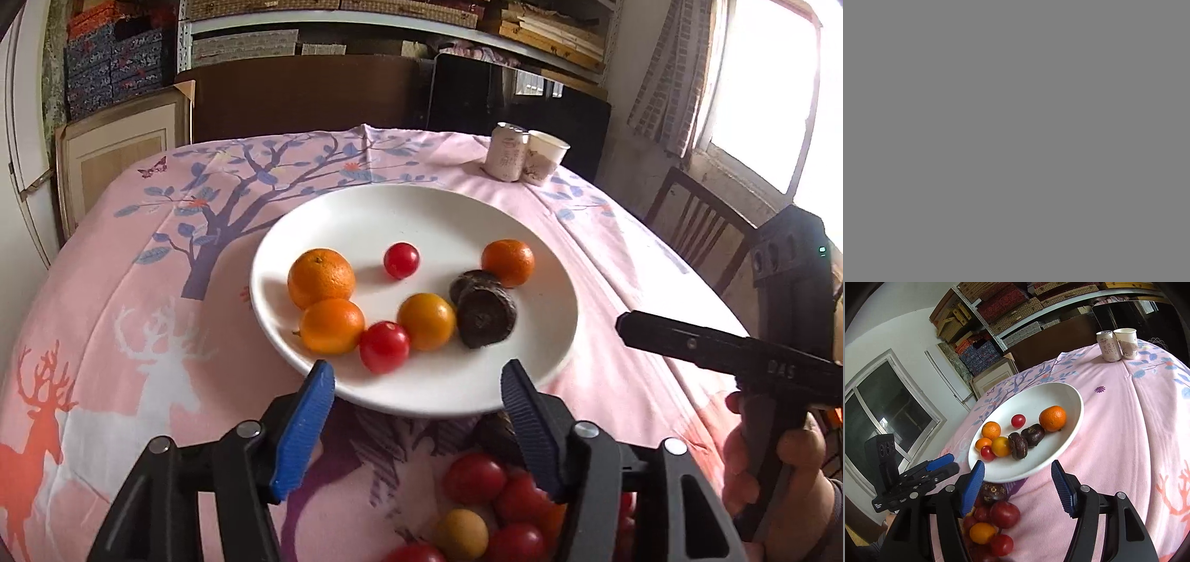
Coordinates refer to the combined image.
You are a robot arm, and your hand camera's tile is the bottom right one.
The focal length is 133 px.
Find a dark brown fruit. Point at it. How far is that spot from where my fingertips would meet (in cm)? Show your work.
Where the fingertips would meet: pixel (1019, 465), depth ≈ 12.9 cm
Dark brown fruit: pixel (1018, 446), depth ≈ 19.2 cm
Forward = object depth - fingertip depth = 19.2 - 12.9 = 6.3 cm
Right of the fingertips ≈ -0.2 cm
Down from the fingertips ≈ -1.1 cm
Distance = √(forward² + right² + down²) = √(6.3² + (-0.2)² + (-1.1)²) = 6.4 cm
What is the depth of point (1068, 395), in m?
0.24
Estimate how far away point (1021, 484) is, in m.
0.19
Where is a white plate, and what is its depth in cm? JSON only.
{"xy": [1078, 410], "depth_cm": 18.7}
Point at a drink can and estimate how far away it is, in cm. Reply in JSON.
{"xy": [1108, 346], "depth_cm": 24.9}
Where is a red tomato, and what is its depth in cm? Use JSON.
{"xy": [987, 453], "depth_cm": 24.3}
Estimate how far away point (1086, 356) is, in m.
0.38
